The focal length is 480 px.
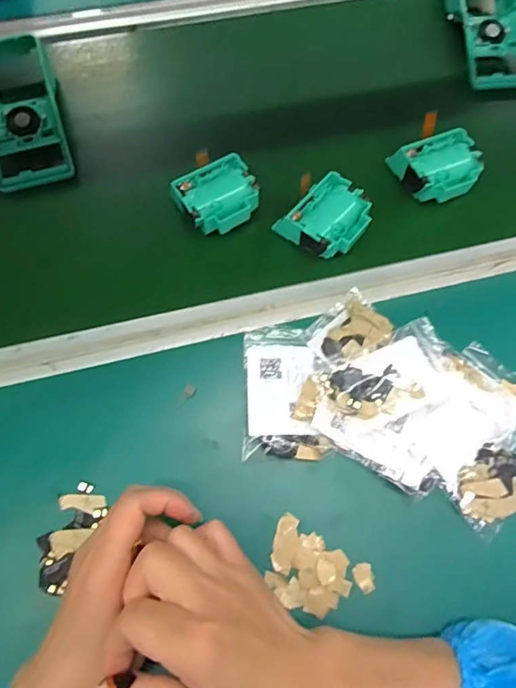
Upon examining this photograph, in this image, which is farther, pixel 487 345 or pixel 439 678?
pixel 487 345

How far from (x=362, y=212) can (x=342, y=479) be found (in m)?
0.25

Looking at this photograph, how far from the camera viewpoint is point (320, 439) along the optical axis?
408mm

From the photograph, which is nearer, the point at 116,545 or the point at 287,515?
the point at 116,545

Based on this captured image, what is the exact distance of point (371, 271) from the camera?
472mm

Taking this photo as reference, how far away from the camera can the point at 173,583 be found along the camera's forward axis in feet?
0.93

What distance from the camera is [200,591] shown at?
0.914 feet

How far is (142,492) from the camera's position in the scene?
323 millimetres

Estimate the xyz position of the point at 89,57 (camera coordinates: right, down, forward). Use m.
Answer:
(-0.199, -0.341, 0.552)

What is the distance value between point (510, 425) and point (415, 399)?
84mm

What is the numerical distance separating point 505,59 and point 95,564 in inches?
27.02

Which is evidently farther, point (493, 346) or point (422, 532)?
point (493, 346)

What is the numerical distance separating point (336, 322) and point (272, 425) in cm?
11.3

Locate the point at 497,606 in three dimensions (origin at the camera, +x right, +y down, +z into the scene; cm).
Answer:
(18.4, 19.9, 37.4)

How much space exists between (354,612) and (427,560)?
0.228 ft

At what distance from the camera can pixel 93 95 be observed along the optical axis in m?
0.55

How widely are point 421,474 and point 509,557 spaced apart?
0.09 metres

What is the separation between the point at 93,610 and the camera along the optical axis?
0.963 ft

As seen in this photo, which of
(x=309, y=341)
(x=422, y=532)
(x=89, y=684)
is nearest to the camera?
(x=89, y=684)

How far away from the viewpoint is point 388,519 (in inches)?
15.47

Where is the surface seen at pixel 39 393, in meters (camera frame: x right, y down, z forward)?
(-0.194, 0.042, 0.441)

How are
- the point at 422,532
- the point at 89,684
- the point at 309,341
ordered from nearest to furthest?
the point at 89,684 → the point at 422,532 → the point at 309,341

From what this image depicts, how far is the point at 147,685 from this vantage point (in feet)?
0.92
